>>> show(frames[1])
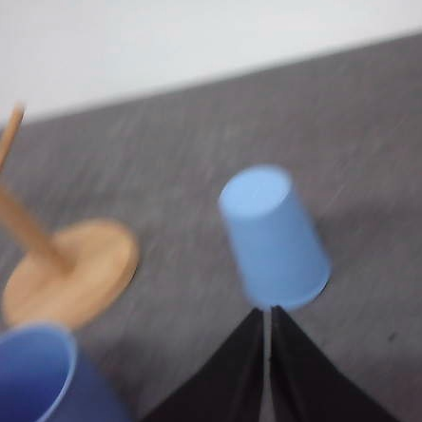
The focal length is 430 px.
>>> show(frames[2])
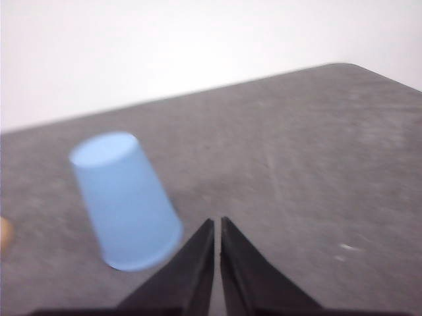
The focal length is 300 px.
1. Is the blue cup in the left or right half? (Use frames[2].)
left
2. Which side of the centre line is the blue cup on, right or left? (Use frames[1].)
right
